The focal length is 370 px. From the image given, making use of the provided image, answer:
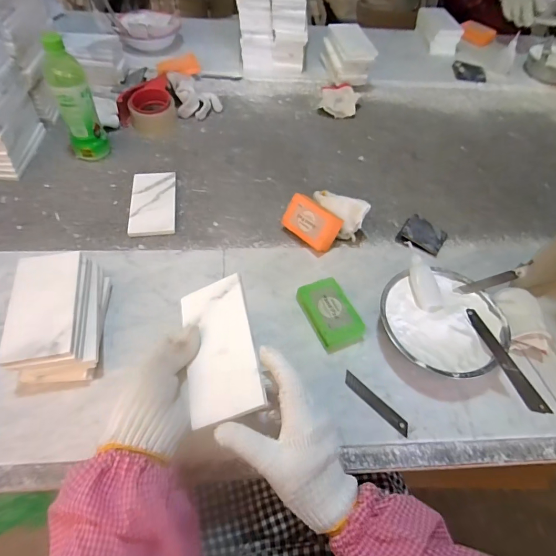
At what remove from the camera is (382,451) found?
17.91 inches

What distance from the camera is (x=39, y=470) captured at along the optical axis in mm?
419

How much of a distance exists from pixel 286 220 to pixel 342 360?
0.850 ft

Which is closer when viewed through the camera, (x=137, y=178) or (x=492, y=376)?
(x=492, y=376)

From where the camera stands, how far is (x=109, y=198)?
2.223ft

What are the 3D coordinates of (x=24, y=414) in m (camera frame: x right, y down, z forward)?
(-0.300, 0.162, 0.443)

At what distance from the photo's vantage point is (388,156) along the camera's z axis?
2.651 feet

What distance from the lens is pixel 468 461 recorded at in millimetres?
463

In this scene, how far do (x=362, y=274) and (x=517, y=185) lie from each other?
0.457 m

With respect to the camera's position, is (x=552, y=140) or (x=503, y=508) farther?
(x=503, y=508)

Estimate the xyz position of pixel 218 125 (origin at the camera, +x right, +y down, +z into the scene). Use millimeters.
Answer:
(-134, -342, 839)

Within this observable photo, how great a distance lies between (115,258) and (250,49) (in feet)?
2.181

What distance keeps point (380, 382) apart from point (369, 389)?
0.018 meters

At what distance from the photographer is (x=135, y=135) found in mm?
798

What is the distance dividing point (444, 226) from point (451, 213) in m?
0.048

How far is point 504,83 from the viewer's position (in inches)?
41.49

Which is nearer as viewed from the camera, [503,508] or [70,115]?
[70,115]

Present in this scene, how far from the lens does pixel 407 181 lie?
77.0 cm

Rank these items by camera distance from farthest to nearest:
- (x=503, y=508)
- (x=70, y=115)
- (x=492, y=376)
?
(x=503, y=508), (x=70, y=115), (x=492, y=376)

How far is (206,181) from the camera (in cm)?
72.0

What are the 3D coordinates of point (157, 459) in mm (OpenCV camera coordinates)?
(-103, 155, 320)

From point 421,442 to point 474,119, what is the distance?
2.656 ft

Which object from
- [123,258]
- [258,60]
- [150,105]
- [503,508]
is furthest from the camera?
[503,508]
